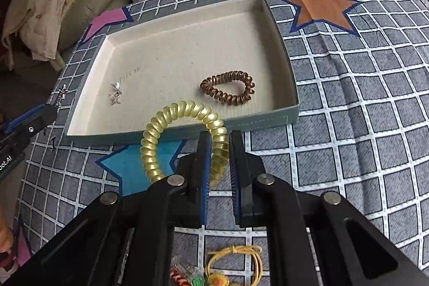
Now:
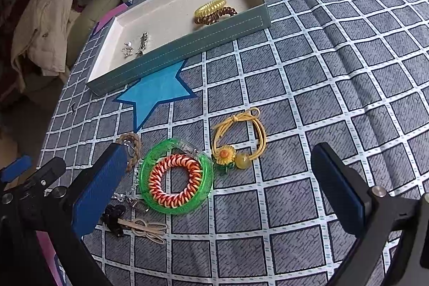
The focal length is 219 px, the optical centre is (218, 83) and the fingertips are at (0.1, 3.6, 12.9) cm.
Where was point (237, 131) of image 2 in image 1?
[234, 259]
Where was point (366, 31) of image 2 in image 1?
[399, 155]
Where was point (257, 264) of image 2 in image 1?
out of view
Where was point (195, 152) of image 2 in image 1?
[188, 272]
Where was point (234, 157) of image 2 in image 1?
out of view
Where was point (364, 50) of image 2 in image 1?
[390, 185]
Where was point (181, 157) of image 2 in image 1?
[173, 273]
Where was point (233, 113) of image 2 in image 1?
[232, 239]
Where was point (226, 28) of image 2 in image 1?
[241, 124]
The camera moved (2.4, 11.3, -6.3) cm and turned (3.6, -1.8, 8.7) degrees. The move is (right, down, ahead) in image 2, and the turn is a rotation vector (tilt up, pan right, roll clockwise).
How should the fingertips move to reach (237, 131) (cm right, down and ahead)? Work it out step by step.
Same point in image 1: (234, 259)
Lens distortion: too large to triangulate
Depth by eye ≈ 19.7 cm
Right of the camera ≈ 1.8 cm
Down from the camera ≈ 4.5 cm
From the fingertips = (right, down, depth) − fingertips = (1.8, 4.5, 19.7) − (0.1, 3.6, 12.9) = (1.7, 0.9, 6.8) cm
Between the fingers? no
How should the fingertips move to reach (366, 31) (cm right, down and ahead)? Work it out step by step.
Same point in image 1: (399, 155)
Lens distortion: too large to triangulate
Depth by eye ≈ 20.7 cm
Right of the camera ≈ 17.3 cm
Down from the camera ≈ -6.0 cm
From the fingertips = (right, down, depth) − fingertips = (17.3, -6.0, 20.7) − (0.1, 3.6, 12.9) = (17.2, -9.6, 7.8) cm
Between the fingers? no
